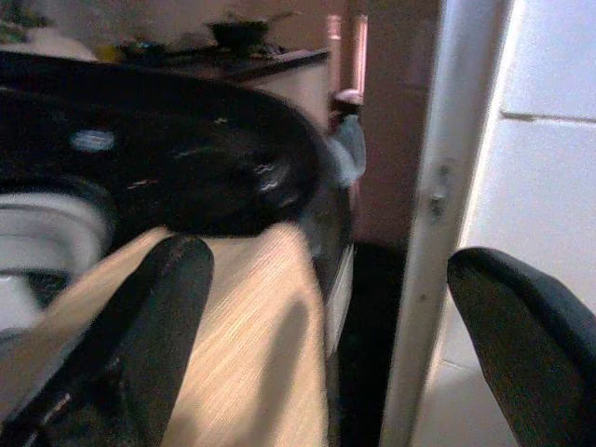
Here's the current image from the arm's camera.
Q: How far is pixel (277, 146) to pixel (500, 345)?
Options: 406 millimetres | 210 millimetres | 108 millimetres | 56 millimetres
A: 210 millimetres
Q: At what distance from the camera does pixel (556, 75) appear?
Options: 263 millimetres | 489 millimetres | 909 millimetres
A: 263 millimetres
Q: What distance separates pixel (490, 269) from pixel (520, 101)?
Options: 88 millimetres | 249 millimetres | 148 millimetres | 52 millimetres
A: 249 millimetres
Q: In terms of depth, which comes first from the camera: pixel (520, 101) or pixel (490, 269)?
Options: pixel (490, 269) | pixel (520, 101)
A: pixel (490, 269)
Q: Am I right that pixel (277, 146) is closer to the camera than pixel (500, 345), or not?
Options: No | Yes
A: No
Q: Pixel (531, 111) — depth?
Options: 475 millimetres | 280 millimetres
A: 280 millimetres
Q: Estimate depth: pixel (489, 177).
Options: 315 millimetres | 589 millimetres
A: 315 millimetres
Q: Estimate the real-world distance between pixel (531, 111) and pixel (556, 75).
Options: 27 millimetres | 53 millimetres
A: 27 millimetres
